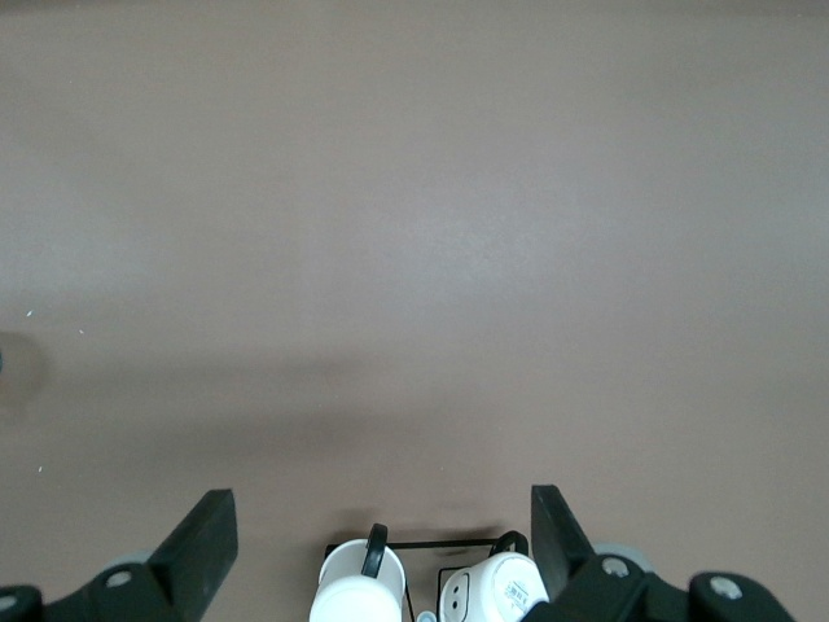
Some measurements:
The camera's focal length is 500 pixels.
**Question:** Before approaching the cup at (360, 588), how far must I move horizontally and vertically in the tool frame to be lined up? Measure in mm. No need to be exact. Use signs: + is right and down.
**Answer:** -39, 226

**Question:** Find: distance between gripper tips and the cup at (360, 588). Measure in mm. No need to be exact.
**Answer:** 353

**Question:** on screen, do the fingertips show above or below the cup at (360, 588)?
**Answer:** above

